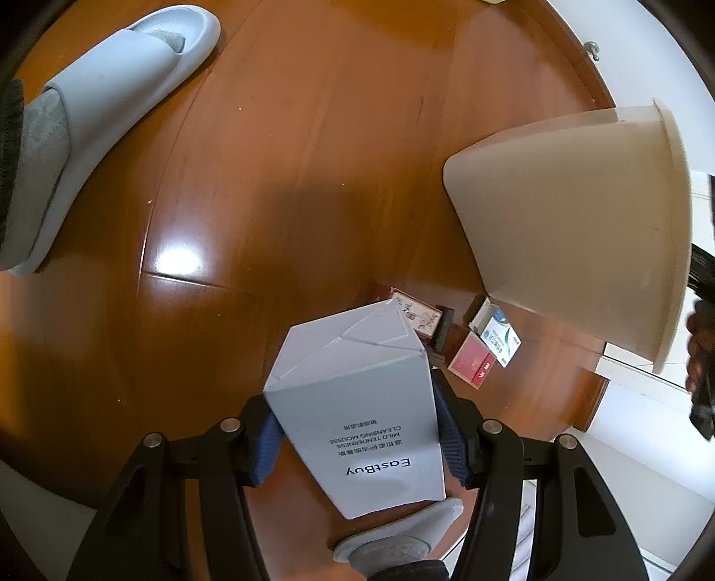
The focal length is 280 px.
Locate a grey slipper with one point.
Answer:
[112,103]

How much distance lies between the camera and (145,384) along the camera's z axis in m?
0.219

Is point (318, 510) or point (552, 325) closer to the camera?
point (318, 510)

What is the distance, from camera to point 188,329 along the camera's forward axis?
0.759 ft

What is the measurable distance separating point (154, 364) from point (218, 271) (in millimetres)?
121

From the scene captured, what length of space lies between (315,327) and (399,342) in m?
0.044

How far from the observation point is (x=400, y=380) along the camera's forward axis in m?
0.086

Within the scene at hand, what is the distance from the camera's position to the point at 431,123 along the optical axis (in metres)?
0.286

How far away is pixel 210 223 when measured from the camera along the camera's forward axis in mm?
220

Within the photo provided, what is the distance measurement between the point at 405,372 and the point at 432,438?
1.33 inches

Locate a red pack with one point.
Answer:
[474,364]

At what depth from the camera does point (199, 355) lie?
0.240 m

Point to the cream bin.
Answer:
[572,215]

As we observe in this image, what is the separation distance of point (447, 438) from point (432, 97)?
38.3cm

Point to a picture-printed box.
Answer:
(418,313)

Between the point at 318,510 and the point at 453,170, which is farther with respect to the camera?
the point at 318,510

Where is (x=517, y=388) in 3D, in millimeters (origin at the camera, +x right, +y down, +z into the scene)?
(360, 189, 508)

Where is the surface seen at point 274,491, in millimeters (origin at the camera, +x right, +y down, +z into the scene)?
(-114, 268, 311)

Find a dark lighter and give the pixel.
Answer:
(443, 331)

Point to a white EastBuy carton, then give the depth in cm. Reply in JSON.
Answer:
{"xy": [358, 402], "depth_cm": 8.8}

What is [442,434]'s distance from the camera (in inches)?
3.56

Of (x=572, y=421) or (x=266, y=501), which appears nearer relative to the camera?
(x=266, y=501)

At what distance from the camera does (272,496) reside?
31.2 cm
